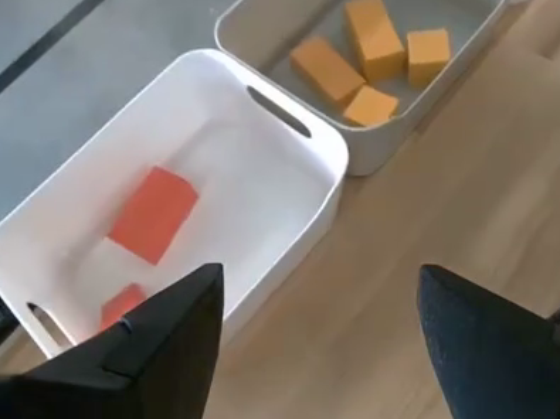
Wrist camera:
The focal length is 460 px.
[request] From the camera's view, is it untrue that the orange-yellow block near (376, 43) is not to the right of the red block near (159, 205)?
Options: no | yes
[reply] yes
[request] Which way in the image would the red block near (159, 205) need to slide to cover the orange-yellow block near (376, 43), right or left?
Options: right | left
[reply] right
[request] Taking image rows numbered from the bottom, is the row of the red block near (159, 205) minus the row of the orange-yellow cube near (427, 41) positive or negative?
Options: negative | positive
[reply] negative
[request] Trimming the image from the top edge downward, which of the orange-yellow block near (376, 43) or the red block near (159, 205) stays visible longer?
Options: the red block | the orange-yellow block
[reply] the red block
